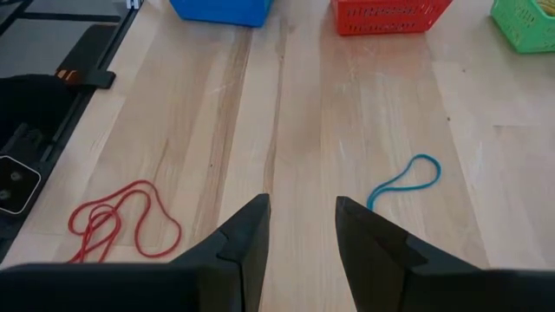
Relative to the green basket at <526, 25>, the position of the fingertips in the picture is lower.
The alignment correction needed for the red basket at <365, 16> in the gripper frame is 100 millimeters right and 98 millimeters up.
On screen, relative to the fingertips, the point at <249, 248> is lower.
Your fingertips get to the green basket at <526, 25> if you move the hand 287 millimeters right, 86 millimeters up and 274 millimeters forward.
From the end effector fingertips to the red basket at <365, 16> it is 330 millimeters.
